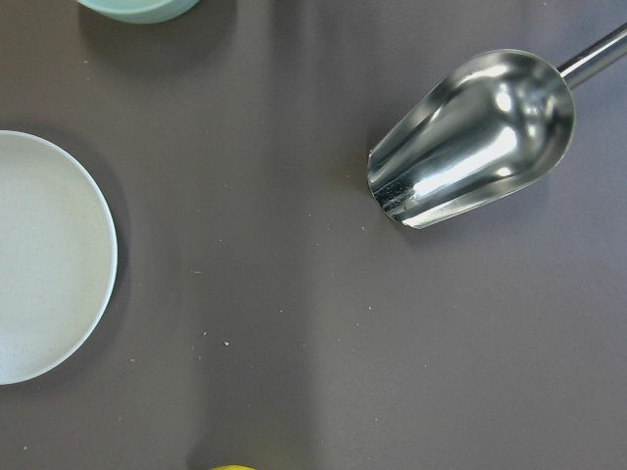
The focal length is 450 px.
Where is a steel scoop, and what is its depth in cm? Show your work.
Pixel: (470, 142)
Endpoints: (468, 62), (542, 174)
Size in the image = sqrt((542 - 468)^2 + (174 - 62)^2) = 134 px
Physical size ≈ 9.6 cm
Distance from the camera = focal length * physical size / size in the image = 450 * 9.6 / 134 = 32.2 cm
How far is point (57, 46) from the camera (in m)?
0.383
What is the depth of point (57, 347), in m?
0.368
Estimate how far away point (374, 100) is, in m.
0.360
